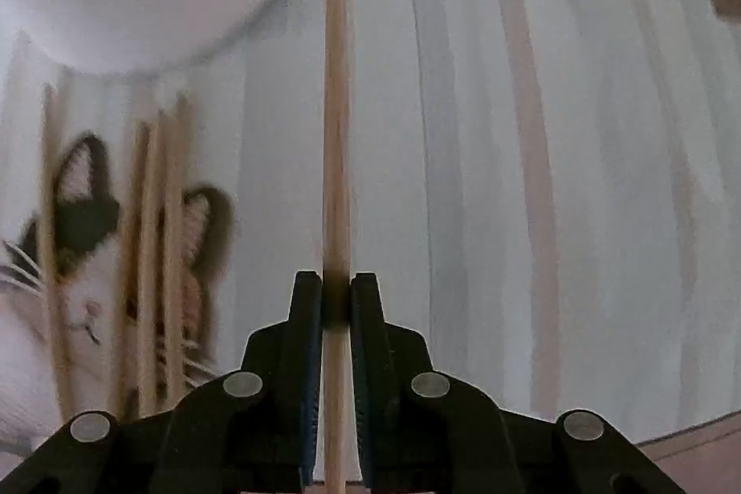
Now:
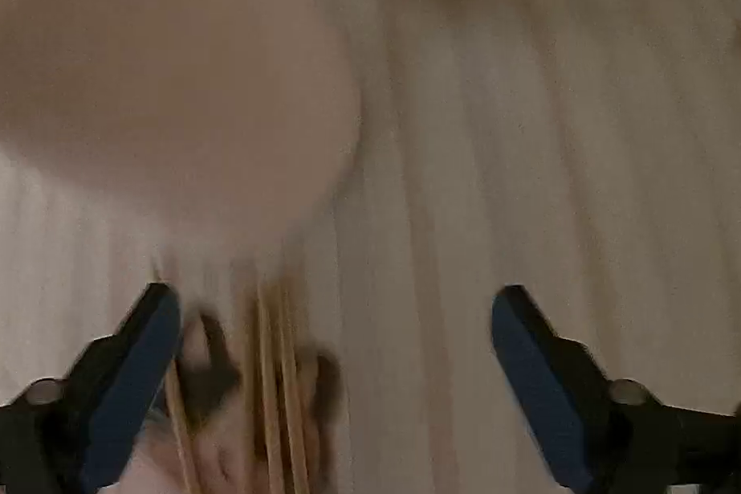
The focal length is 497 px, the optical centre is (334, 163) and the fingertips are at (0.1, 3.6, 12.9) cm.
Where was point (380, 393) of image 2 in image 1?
[273, 251]
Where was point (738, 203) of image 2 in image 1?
[689, 113]
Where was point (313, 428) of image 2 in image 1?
[194, 282]
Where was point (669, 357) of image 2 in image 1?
[608, 253]
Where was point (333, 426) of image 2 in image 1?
[218, 283]
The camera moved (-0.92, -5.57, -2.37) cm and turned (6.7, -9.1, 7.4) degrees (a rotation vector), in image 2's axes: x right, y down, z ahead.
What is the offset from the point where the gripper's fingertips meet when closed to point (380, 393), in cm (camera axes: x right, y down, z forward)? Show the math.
Match in image 1: (273, 251)
Lens distortion: too large to triangulate
Depth ~ 23.5 cm
Right of the camera ~ 2.4 cm
Down from the camera ~ 11.8 cm
From the fingertips = (right, down, depth) - fingertips = (2.4, 11.8, 23.5) - (0.1, 3.6, 12.9) = (2.3, 8.2, 10.6) cm
Between the fingers? no
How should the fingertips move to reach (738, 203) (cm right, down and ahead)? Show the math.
Match in image 1: (689, 113)
Lens distortion: too large to triangulate
Depth ~ 22.1 cm
Right of the camera ~ 24.0 cm
Down from the camera ~ 2.4 cm
From the fingertips = (right, down, depth) - fingertips = (24.0, 2.4, 22.1) - (0.1, 3.6, 12.9) = (23.9, -1.2, 9.2) cm
Between the fingers? no
